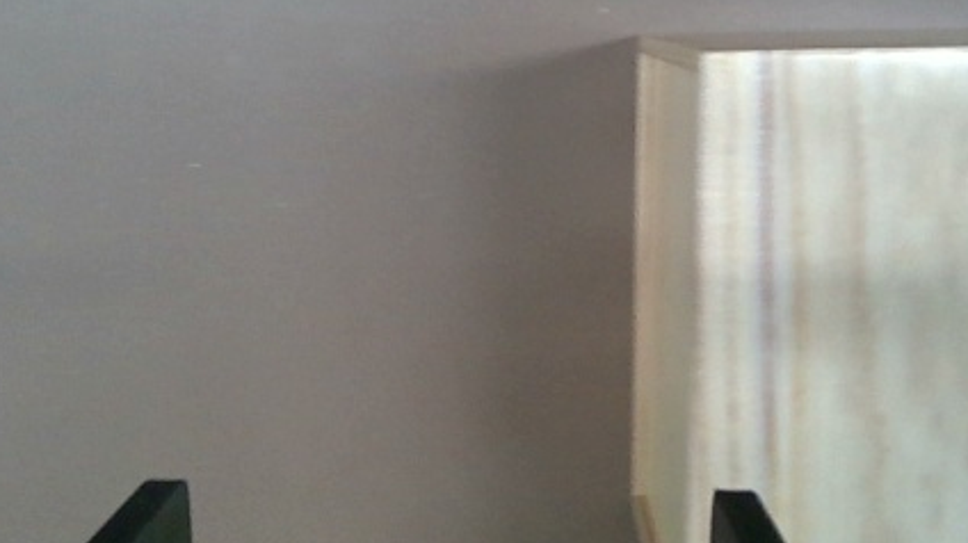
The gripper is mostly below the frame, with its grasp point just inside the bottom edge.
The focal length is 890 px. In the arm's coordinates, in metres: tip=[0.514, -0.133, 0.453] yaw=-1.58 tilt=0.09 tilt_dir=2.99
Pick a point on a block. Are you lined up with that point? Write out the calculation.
Block: pixel (934, 263)
Where the gripper would land: (501, 178)
Offset right in the image ≈ 0.205 m
Offset up in the image ≈ -0.011 m
Image right, in the arm's axes = (cos(yaw), sin(yaw)) = (cos(-1.58), sin(-1.58)) = (-0.009, -1.000)
Image up, in the arm's axes = (-sin(yaw), cos(yaw)) = (1.000, -0.009)
Move = offset right × image right + offset up × image up = 0.205 × (-0.009, -1.000) + (-0.011) × (1.000, -0.009) = (-0.013, -0.205) m
Target = tip + move = (0.514, -0.133) + (-0.013, -0.205) = (0.501, -0.338) m
Distance to move = √((-0.013)² + (-0.205)²) = 0.205 m
Lined up (within 0.02 m)? 0.205 ≥ 0.02, so no
